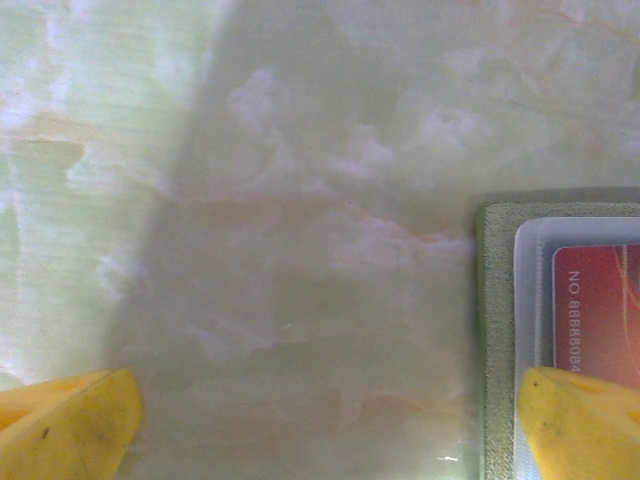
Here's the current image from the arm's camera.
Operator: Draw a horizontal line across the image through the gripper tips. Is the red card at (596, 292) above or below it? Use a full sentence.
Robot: In the image, the red card at (596, 292) is above the gripper tips.
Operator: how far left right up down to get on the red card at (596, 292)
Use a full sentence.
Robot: The gripper is lined up with the red card at (596, 292) once it moves 7.0 cm right and 1.1 cm up.
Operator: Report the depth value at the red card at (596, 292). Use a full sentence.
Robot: The distance between the lens and the red card at (596, 292) is 10.1 cm.
